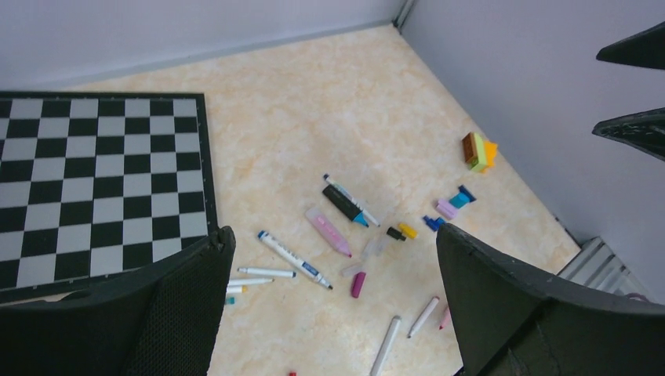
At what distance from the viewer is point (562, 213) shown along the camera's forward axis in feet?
2.478

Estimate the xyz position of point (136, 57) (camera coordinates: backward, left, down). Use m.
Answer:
(-0.596, 0.357, -0.232)

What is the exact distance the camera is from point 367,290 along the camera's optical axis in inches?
21.14

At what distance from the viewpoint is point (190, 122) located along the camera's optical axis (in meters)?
0.562

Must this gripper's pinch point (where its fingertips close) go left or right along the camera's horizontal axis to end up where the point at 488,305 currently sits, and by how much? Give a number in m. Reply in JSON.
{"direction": "right", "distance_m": 0.044}

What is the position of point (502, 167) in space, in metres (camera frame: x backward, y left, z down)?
(-0.760, -0.370, -0.047)

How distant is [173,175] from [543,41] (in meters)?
0.740

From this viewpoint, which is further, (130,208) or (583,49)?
(583,49)

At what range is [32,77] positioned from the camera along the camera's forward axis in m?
0.526

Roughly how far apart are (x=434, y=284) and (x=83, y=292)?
55.7 centimetres

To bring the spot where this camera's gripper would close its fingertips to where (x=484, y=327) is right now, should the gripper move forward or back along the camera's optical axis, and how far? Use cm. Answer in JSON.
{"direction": "back", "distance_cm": 4.8}

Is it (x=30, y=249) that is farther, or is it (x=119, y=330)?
(x=30, y=249)

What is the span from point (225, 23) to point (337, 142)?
312mm

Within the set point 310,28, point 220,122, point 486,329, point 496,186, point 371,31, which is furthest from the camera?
point 371,31

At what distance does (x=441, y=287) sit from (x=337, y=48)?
0.570m

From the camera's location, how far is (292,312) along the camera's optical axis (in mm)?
489

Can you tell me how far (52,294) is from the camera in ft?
1.321

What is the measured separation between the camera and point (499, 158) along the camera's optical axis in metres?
0.770

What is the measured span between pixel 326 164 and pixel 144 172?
29.6 centimetres

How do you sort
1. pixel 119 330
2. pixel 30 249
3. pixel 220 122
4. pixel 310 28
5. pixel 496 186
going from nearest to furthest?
pixel 119 330
pixel 30 249
pixel 220 122
pixel 496 186
pixel 310 28

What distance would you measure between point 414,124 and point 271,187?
1.167 feet

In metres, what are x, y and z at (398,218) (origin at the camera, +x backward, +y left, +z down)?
(-0.617, -0.110, 0.055)

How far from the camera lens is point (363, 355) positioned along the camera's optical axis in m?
0.489

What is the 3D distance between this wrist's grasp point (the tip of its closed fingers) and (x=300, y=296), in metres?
0.384

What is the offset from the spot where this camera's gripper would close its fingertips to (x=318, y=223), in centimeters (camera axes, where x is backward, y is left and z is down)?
(-40.7, 3.1, 3.9)

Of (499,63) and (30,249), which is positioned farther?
(499,63)

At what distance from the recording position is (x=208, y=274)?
0.116 m
